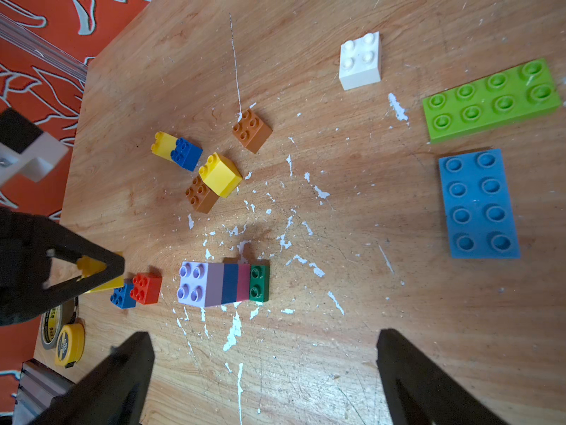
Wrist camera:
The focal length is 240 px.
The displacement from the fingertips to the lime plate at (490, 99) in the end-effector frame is 150 millimeters right, 77 millimeters up and 110 millimeters forward.
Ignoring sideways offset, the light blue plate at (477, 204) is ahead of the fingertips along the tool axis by 74 millimeters.
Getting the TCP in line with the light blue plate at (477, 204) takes 135 millimeters right and 22 millimeters up.
